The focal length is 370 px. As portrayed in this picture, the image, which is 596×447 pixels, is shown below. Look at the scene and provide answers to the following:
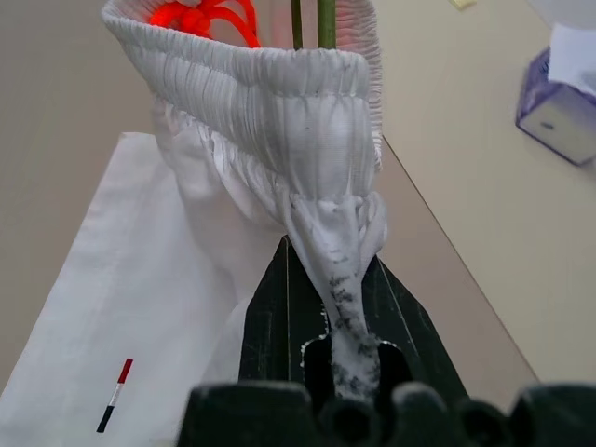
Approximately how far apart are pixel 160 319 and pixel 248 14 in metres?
0.166

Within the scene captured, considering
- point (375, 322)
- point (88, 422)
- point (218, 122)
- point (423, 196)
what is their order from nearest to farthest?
1. point (375, 322)
2. point (218, 122)
3. point (88, 422)
4. point (423, 196)

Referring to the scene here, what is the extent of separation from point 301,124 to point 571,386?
0.055 m

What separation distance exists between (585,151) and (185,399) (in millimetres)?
458

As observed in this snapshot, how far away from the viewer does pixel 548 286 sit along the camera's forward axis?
336 mm

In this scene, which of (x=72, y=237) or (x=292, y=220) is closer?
(x=292, y=220)

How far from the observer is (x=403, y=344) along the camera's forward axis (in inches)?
2.36

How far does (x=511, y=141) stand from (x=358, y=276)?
0.435 meters

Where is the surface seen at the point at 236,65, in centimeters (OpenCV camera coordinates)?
(-1.2, -3.3, 7.9)

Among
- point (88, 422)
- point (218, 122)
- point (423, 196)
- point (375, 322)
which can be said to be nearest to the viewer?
point (375, 322)

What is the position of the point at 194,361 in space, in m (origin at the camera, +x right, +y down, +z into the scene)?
(-0.057, 0.082, 0.212)

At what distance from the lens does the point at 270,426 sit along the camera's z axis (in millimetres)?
47

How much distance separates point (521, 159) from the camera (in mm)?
407

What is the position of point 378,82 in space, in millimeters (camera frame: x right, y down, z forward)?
(28, -45, 118)

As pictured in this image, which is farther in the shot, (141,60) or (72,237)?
(72,237)

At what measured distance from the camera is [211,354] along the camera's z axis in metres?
0.218

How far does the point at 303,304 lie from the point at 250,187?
0.036 m

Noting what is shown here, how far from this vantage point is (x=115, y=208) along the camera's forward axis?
0.231 metres

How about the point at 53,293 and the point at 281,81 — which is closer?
the point at 281,81

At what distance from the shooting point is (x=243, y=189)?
99 mm

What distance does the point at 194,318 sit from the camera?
21.9 cm

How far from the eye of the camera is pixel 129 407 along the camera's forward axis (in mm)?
194
